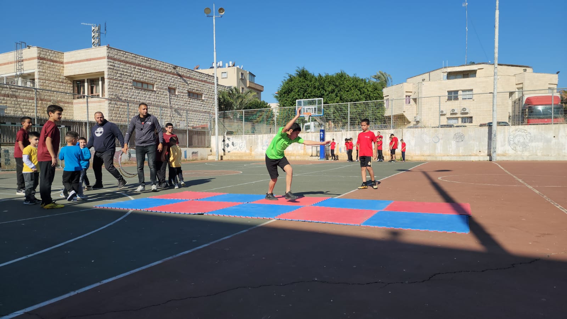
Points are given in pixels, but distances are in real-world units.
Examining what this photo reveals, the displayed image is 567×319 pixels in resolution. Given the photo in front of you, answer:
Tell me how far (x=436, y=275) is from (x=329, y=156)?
27.2 m

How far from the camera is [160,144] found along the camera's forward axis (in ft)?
32.1

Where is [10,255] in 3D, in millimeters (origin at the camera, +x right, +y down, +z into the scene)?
(-3144, 1108, 4402)

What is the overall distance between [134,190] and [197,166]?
14.2 meters

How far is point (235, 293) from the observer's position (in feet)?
10.6

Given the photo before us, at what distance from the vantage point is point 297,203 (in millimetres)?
7855

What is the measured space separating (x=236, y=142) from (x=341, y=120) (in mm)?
9860

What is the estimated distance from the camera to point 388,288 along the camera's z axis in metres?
3.28

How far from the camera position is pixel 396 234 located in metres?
5.22

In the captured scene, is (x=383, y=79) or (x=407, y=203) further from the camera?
(x=383, y=79)

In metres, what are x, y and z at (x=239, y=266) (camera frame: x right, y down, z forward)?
(-0.45, 1.10, 3.94)

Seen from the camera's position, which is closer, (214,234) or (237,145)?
(214,234)

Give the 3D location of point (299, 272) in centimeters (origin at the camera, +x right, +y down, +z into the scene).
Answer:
(15, 110, 373)

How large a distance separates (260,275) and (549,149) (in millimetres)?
27240

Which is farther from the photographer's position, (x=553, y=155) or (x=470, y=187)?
(x=553, y=155)

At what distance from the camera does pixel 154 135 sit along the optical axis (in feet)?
32.8

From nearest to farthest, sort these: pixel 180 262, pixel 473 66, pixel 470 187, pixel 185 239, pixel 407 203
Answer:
pixel 180 262
pixel 185 239
pixel 407 203
pixel 470 187
pixel 473 66

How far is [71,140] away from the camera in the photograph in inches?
355

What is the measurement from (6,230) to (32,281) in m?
2.75

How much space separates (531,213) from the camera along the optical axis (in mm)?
6500

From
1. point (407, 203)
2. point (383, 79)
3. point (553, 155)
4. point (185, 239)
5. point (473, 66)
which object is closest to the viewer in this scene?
point (185, 239)

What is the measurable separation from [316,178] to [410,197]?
5.39 m

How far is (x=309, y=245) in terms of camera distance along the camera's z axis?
4715mm
